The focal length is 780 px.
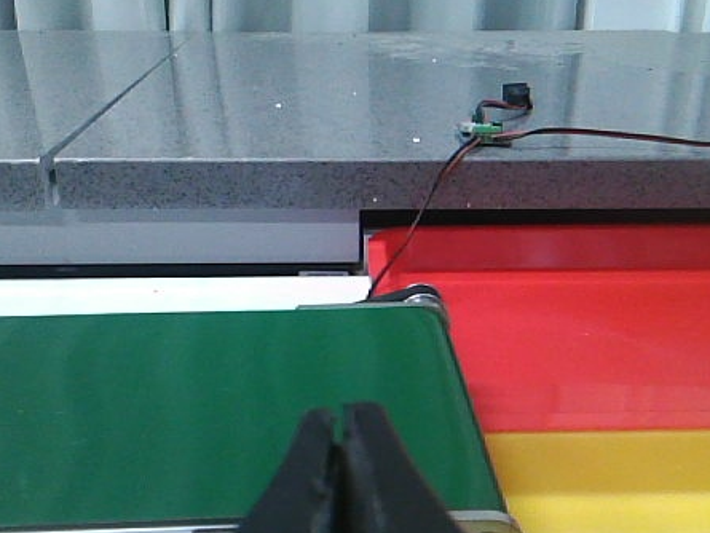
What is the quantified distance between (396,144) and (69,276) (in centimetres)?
26.9

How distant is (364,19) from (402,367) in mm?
929

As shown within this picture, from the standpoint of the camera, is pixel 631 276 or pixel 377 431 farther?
pixel 631 276

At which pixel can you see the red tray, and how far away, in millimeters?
(631, 319), 536 millimeters

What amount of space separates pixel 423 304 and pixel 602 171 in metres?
0.221

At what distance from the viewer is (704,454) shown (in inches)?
14.89

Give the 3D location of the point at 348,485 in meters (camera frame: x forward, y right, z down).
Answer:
(0.091, -0.001, 0.025)

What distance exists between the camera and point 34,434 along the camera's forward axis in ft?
1.027

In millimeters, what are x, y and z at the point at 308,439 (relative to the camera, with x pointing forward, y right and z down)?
(101, -6, 22)

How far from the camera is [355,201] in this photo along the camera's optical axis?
0.566m

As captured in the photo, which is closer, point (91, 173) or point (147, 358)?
point (147, 358)

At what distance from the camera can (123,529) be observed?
270mm

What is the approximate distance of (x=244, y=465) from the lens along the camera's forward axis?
299 millimetres

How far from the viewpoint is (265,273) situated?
608mm

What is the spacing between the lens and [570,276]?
593 millimetres

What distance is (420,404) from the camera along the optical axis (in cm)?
33.3

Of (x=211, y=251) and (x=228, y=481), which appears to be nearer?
(x=228, y=481)

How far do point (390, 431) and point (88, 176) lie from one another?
494mm
